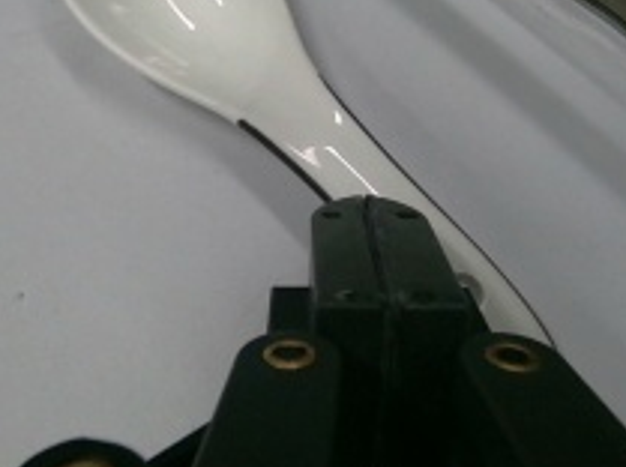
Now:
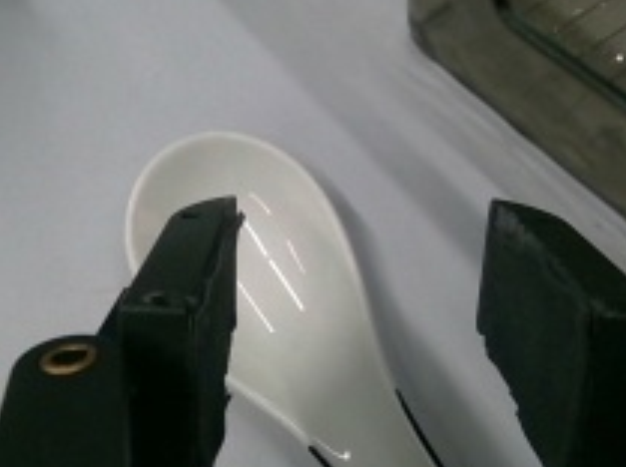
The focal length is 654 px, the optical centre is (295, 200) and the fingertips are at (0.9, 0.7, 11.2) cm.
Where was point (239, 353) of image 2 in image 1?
[154, 44]
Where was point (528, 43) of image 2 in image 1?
out of view
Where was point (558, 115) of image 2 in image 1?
out of view
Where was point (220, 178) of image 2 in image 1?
out of view
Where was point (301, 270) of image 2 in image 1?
out of view
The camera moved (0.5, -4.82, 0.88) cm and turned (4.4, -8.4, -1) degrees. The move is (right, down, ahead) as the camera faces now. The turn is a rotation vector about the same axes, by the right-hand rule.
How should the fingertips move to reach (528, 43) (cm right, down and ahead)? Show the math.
Match in image 1: out of view, so can't triangulate
Depth ~ 13.1 cm
Right of the camera = (x - centre x) * depth / focal length = (528 - 295) * 13.1 / 654 = 4.7 cm
Down from the camera = (y - centre y) * depth / focal length = (43 - 200) * 13.1 / 654 = -3.1 cm
Offset = (right, down, depth) - fingertips = (4.7, -3.1, 13.1) - (0.9, 0.7, 11.2) = (3.8, -3.8, 1.9) cm
Between the fingers? no
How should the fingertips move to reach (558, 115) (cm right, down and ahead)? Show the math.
Match in image 1: out of view, so can't triangulate
Depth ~ 13.6 cm
Right of the camera = (x - centre x) * depth / focal length = (558 - 295) * 13.6 / 654 = 5.5 cm
Down from the camera = (y - centre y) * depth / focal length = (115 - 200) * 13.6 / 654 = -1.8 cm
Offset = (right, down, depth) - fingertips = (5.5, -1.8, 13.6) - (0.9, 0.7, 11.2) = (4.6, -2.5, 2.4) cm
Between the fingers? no
